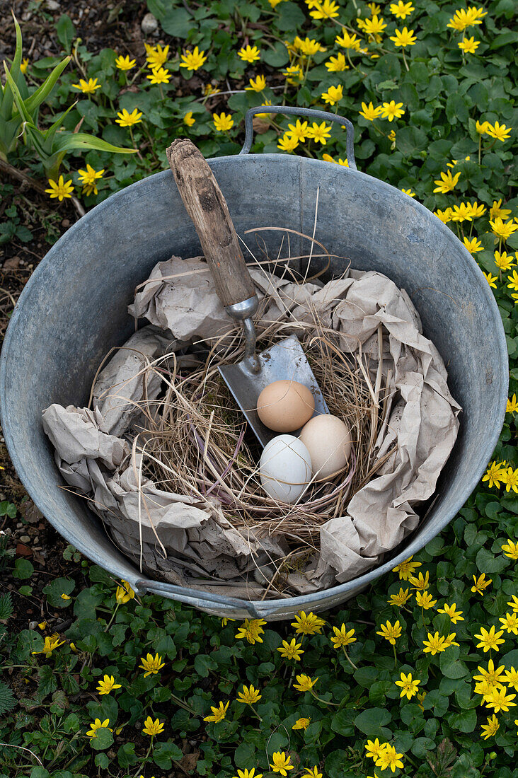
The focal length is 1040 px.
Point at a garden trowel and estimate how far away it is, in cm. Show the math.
Pixel: (237, 290)
Edges: (178, 138), (274, 435)
Size in the image = sqrt((274 - 178)**2 + (435 - 138)**2) = 312 px
Physical size ~ 24.9 cm
Depth = focal length * physical size / size in the image = 1040 * 24.9 / 312 = 83.0 cm
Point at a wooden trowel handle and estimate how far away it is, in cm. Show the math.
Pixel: (211, 221)
Edges: (178, 138), (240, 302)
Size in the image = sqrt((240 - 178)**2 + (302 - 138)**2) = 175 px
Physical size ~ 13.6 cm
Depth = focal length * physical size / size in the image = 1040 * 13.6 / 175 = 80.8 cm
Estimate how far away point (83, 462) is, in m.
0.797
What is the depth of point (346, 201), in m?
0.848
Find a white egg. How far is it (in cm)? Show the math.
Pixel: (285, 468)
Edges: (284, 502), (286, 435)
Size in the image = sqrt((286 - 284)**2 + (502 - 435)**2) = 67 px
Physical size ~ 5.3 cm
Depth = focal length * physical size / size in the image = 1040 * 5.3 / 67 = 82.3 cm
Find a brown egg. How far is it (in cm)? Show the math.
Pixel: (326, 445)
Edges: (323, 413), (330, 479)
Size in the image = sqrt((330 - 323)**2 + (479 - 413)**2) = 66 px
Physical size ~ 5.3 cm
Depth = focal length * physical size / size in the image = 1040 * 5.3 / 66 = 83.5 cm
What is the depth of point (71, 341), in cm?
84.2
